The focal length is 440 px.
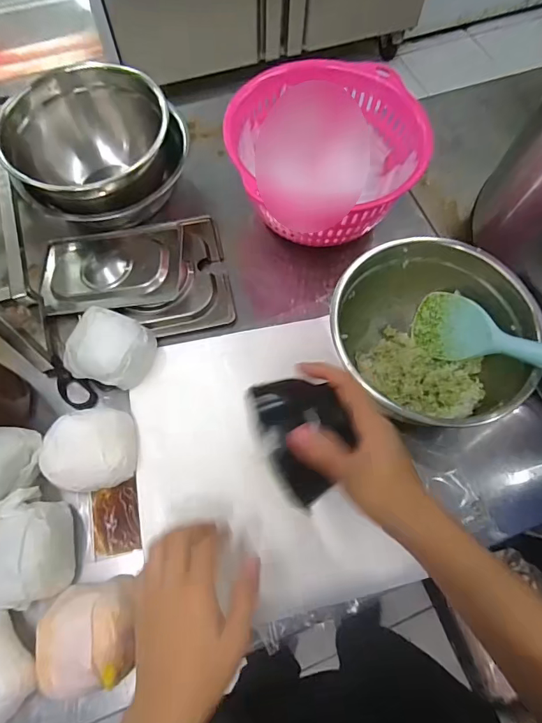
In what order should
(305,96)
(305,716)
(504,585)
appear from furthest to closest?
(305,716)
(305,96)
(504,585)

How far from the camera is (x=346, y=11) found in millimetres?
1666

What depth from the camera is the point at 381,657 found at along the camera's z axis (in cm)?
69.6

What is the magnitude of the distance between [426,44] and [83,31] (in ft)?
4.853

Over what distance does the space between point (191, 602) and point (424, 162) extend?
1.533 feet

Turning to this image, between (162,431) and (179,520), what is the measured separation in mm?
91

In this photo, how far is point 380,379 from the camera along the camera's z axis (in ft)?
1.561

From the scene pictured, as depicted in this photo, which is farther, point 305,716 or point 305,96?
point 305,716

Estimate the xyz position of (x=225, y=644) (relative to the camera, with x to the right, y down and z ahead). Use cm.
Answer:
(-3.2, 19.9, 30.7)

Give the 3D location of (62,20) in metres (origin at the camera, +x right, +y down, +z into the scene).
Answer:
(-0.734, -1.200, 1.534)

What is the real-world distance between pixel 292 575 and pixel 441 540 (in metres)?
0.176

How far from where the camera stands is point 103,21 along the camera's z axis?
1.580m

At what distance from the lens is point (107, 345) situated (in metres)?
0.441

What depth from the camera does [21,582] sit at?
362mm

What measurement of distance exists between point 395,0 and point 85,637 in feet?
7.155

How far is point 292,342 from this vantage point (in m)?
0.498

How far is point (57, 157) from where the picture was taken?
54.3cm

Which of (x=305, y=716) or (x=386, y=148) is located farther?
(x=305, y=716)

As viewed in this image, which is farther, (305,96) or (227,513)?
(305,96)

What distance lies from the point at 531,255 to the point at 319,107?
0.300 m

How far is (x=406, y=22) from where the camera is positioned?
175.1 centimetres

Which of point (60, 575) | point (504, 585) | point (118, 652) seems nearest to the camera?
point (504, 585)

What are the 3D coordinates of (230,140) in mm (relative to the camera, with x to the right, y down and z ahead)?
(-43, -236, 467)
